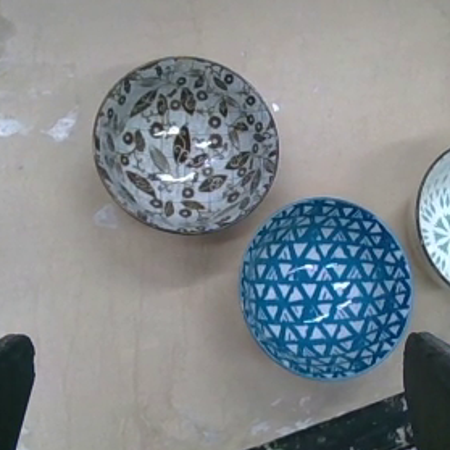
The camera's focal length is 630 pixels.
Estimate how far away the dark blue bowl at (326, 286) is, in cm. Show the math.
Physical span: about 11.7 cm
Edge pixels: (325, 197), (325, 379)
Apparent span = 379 - 197 = 182 px
Depth = focal length * physical span / apparent span = 630 * 11.7 / 182 = 40.5 cm
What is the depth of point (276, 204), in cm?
46.4
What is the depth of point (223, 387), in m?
0.431
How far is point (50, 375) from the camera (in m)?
0.407
